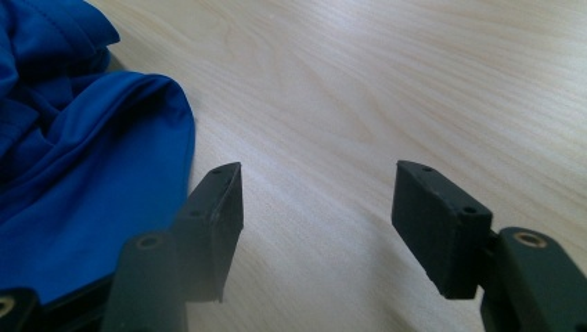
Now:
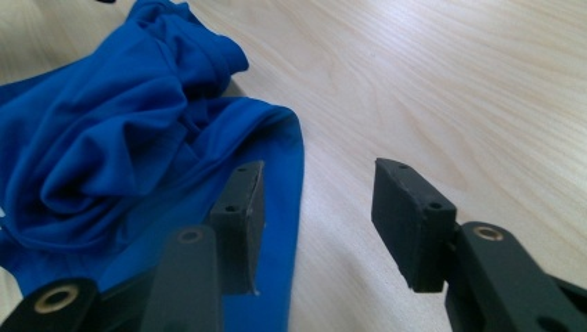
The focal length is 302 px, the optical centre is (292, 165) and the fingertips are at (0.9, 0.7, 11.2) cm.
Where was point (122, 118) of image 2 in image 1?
out of view
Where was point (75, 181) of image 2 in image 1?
out of view
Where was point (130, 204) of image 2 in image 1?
out of view
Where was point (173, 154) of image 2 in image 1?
[12, 142]
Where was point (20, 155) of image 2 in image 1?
out of view
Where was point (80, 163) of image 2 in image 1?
out of view
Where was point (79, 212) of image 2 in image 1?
out of view
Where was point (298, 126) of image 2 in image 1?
[183, 96]
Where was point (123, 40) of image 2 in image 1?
out of view
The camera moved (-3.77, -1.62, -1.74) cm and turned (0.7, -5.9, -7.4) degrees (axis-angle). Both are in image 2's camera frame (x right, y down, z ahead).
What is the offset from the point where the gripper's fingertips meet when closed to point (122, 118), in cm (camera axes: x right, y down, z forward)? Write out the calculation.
Match in image 1: out of view, so can't triangulate
Estimated depth ≈ 12.6 cm
Right of the camera = (x - centre x) · depth / focal length = (122 - 292) · 12.6 / 302 = -7.1 cm
Down from the camera = (y - centre y) · depth / focal length = (118 - 165) · 12.6 / 302 = -2.0 cm
Offset = (right, down, depth) - fingertips = (-7.1, -2.0, 12.6) - (0.9, 0.7, 11.2) = (-8.0, -2.7, 1.4) cm
Would closing now pinch that exact spot? no
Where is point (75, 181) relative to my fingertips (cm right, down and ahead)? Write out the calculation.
Match in image 1: out of view, so can't triangulate
Estimated depth ≈ 12.6 cm
Right of the camera = (x - centre x) · depth / focal length = (75 - 292) · 12.6 / 302 = -9.1 cm
Down from the camera = (y - centre y) · depth / focal length = (181 - 165) · 12.6 / 302 = 0.7 cm
Offset = (right, down, depth) - fingertips = (-9.1, 0.7, 12.6) - (0.9, 0.7, 11.2) = (-10.0, 0.0, 1.4) cm
Would closing now pinch that exact spot? no
